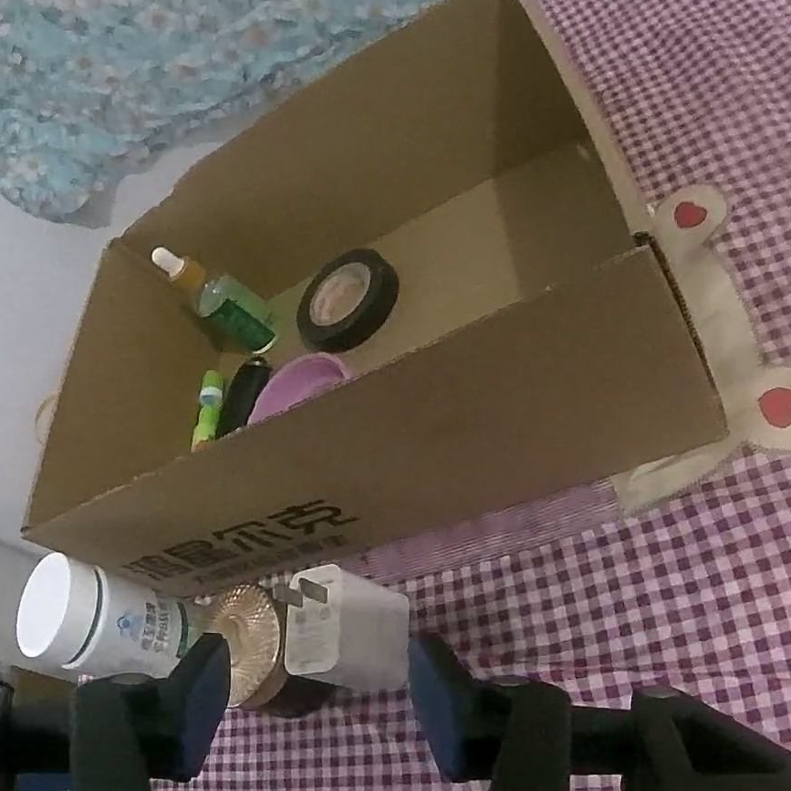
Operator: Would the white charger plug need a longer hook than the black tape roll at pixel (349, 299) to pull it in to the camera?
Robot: No.
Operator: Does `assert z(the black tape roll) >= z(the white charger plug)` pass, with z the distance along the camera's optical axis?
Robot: Yes.
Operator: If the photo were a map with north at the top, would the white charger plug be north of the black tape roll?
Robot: No.
